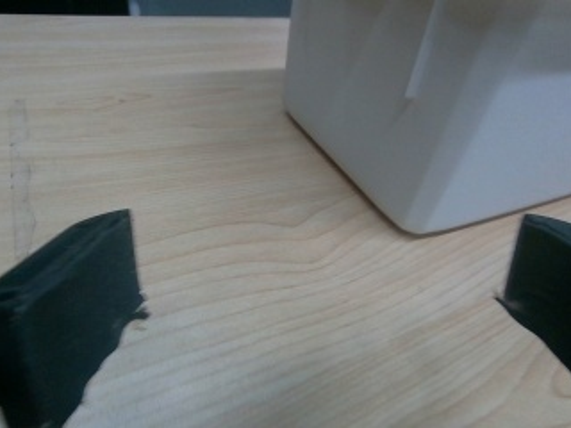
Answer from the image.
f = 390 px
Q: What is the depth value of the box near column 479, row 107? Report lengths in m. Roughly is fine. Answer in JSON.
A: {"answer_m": 0.15}
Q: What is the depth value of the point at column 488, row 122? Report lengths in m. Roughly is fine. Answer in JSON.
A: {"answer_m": 0.16}
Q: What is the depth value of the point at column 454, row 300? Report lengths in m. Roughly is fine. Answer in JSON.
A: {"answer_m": 0.17}
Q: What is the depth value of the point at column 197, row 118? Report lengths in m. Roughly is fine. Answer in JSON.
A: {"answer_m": 0.27}
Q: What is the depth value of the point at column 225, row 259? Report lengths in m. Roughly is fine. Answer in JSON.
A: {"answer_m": 0.17}
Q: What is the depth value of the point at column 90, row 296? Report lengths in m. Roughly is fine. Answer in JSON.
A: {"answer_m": 0.07}
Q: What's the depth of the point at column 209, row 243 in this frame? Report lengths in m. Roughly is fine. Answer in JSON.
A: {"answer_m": 0.18}
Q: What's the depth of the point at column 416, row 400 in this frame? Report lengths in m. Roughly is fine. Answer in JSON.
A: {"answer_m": 0.13}
